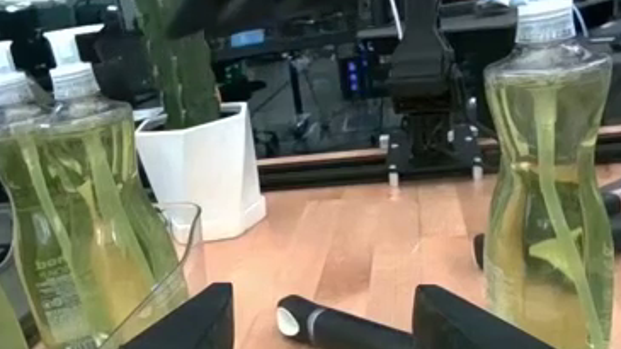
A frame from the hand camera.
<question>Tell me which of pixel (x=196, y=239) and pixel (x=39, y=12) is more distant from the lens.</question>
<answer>Pixel (x=39, y=12)</answer>
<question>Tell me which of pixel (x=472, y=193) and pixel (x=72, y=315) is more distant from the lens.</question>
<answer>Pixel (x=472, y=193)</answer>
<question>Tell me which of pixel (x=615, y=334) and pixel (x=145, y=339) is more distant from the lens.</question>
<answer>Pixel (x=615, y=334)</answer>
